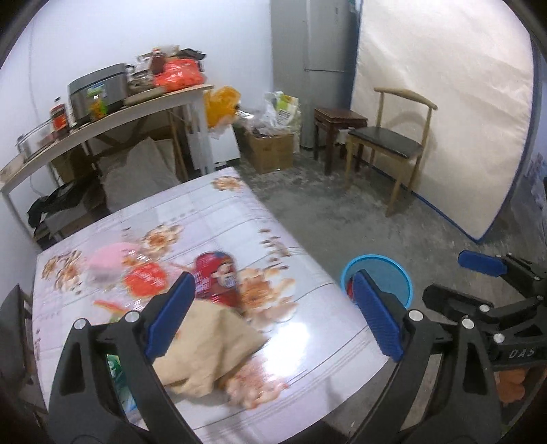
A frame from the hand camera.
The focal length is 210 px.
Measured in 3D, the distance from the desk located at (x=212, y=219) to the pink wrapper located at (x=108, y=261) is 24 cm.
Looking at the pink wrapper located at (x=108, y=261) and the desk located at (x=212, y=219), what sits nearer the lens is the pink wrapper.
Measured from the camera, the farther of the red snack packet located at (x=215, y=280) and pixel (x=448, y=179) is pixel (x=448, y=179).
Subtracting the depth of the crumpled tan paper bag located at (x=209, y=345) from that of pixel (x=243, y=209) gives 28 cm.
